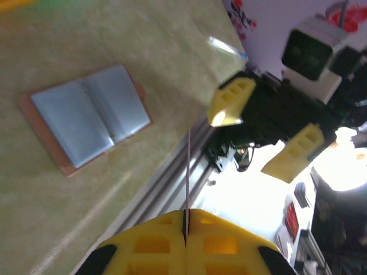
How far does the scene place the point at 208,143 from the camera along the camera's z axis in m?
0.469

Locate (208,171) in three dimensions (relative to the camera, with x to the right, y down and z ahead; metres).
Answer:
(0.051, 0.070, 0.459)

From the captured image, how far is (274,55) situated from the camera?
0.682m

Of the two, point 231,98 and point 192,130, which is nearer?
point 231,98

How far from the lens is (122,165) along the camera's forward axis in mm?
322

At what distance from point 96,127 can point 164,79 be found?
170 mm

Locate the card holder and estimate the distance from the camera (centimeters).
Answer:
(88, 122), 28.7 centimeters

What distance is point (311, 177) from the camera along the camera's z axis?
0.904 m

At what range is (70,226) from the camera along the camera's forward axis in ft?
0.859

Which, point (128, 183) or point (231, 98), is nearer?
point (231, 98)

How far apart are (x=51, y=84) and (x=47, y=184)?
0.394ft

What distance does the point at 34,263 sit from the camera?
232mm

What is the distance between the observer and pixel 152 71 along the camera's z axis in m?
0.395

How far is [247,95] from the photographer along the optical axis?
24.6 cm

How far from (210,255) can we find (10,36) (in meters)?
0.313

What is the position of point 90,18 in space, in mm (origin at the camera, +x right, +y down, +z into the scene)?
(-135, -174, 326)

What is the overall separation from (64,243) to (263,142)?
35.6 cm
